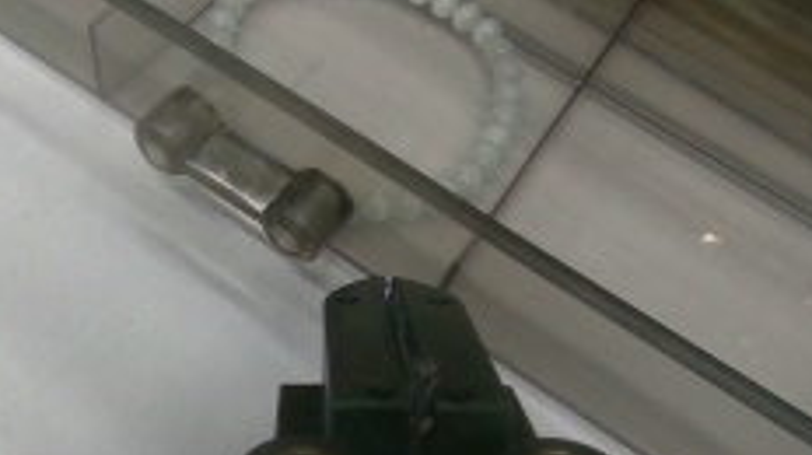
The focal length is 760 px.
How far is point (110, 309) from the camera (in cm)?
12.2
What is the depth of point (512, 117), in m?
0.15
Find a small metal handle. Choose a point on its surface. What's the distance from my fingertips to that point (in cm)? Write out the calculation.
Where the fingertips would meet: at (370, 348), depth ≈ 11.2 cm
Small metal handle: at (292, 204), depth ≈ 11.6 cm
Forward = object depth − fingertip depth = 11.6 − 11.2 = 0.4 cm
Right of the fingertips ≈ -1.2 cm
Down from the fingertips ≈ -2.2 cm
Total distance = √(forward² + right² + down²) = √(0.4² + (-1.2)² + (-2.2)²) = 2.5 cm
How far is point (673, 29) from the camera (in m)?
0.17
